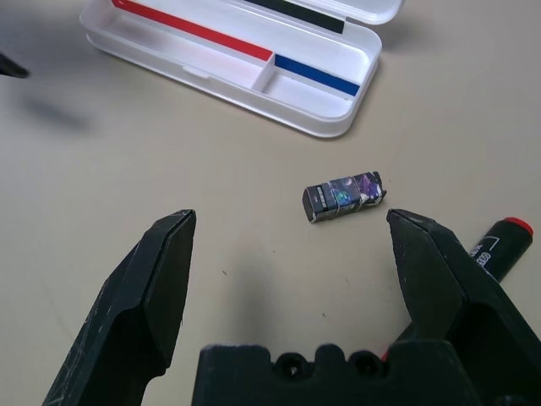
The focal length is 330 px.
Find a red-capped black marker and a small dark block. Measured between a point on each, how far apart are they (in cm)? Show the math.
Red-capped black marker: at (499, 255), depth ≈ 16.6 cm
Small dark block: at (343, 195), depth ≈ 17.5 cm
Offset across the image ≈ 8.3 cm
Depth offset = 17.5 - 16.6 = 0.9 cm
Straight-line distance = √(offset across the image² + depth offset²) = √(8.3² + 0.9²) = 8.3 cm
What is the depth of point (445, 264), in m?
0.08
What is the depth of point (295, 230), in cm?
18.0
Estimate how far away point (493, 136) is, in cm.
20.6
